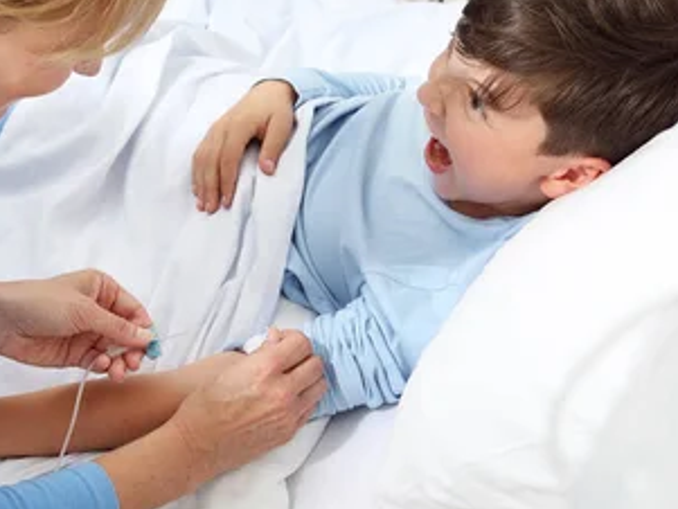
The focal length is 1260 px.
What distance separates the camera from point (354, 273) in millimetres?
1328

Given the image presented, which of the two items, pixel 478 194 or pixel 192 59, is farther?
pixel 192 59

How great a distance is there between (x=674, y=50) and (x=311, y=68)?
1.55 feet

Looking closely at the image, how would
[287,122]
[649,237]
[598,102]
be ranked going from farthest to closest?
[287,122]
[598,102]
[649,237]

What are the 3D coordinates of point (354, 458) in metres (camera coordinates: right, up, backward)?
(0.01, -0.19, -1.21)

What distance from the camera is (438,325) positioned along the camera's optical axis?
122 centimetres

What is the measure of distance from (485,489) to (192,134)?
596 millimetres

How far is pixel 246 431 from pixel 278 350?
8cm

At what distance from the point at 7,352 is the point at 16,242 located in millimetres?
192

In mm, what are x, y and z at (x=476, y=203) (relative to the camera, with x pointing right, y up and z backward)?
(141, 52, -1294)

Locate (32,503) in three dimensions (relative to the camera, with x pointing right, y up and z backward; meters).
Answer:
(-0.24, -0.20, -1.00)

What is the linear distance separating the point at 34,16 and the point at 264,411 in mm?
442

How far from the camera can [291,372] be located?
1183mm

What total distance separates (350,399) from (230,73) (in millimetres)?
481

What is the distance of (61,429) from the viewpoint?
119 cm

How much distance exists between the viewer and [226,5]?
170 centimetres

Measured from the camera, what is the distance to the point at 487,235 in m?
1.26

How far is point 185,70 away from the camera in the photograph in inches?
59.4

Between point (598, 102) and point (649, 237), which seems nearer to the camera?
point (649, 237)

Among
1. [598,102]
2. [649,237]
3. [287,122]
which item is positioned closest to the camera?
[649,237]

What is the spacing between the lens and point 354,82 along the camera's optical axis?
58.6 inches

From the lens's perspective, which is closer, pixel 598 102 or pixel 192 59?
pixel 598 102

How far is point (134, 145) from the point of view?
1429mm
